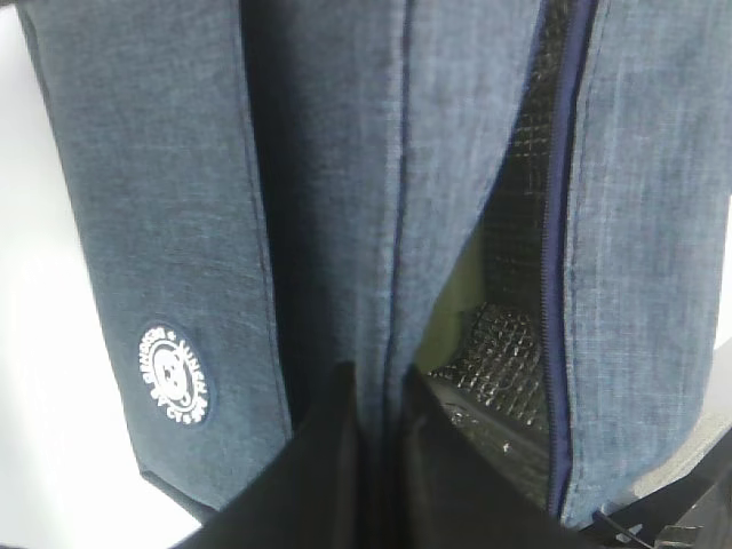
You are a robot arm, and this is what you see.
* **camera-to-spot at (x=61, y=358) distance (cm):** 22.1
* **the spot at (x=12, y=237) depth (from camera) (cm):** 20.6
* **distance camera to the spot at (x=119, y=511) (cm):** 24.1
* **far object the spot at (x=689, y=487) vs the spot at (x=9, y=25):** spot at (x=689, y=487)
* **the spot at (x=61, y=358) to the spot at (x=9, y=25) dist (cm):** 12.3
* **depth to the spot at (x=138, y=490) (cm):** 24.5
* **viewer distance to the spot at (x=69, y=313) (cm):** 22.1
